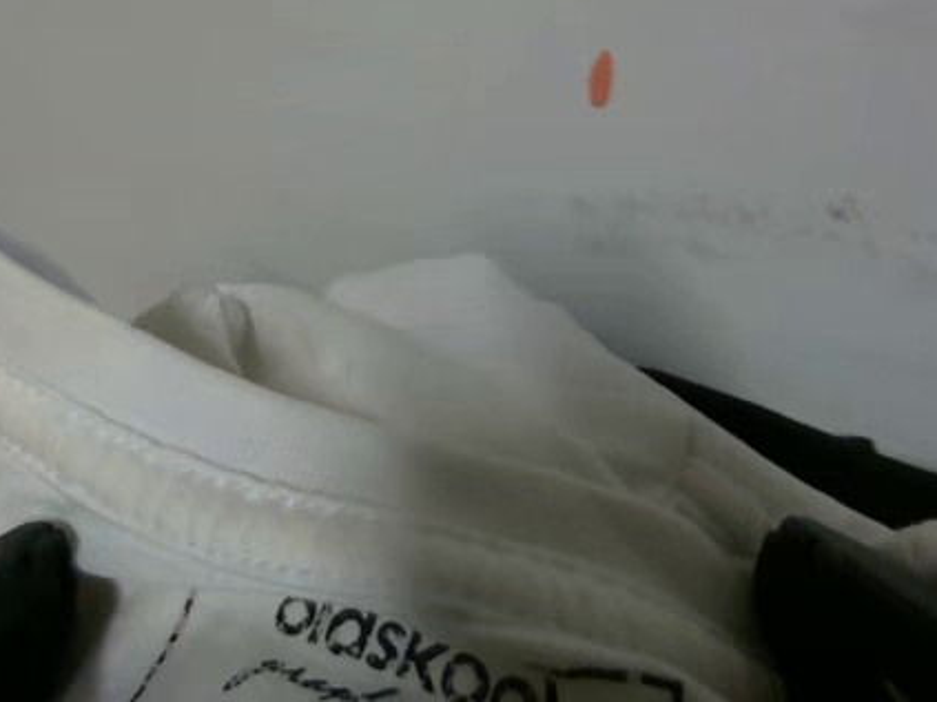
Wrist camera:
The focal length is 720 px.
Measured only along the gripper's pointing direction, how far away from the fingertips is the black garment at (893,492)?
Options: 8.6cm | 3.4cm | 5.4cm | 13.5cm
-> 5.4cm
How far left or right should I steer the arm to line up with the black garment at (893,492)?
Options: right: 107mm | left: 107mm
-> right: 107mm
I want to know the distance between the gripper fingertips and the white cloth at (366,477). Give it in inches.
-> 0.5in
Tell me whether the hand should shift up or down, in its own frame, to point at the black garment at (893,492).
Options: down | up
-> down
